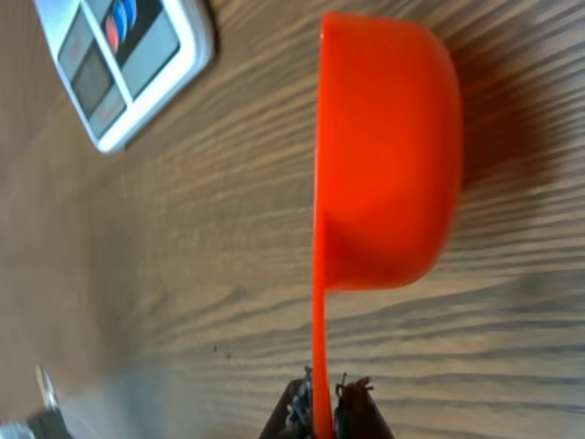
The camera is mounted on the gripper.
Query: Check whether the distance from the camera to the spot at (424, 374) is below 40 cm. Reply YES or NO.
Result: YES
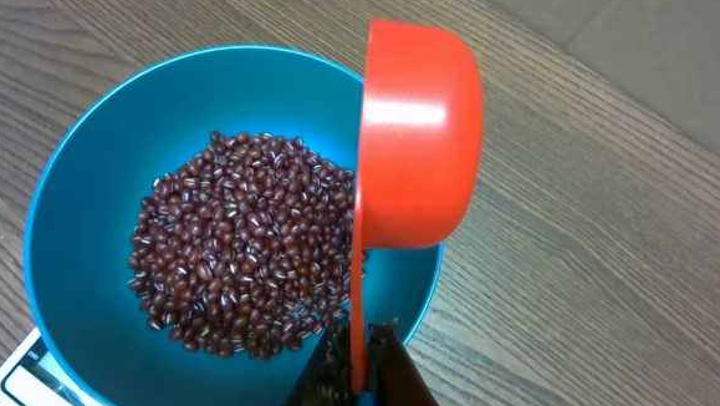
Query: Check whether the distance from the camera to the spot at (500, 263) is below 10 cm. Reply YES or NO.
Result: NO
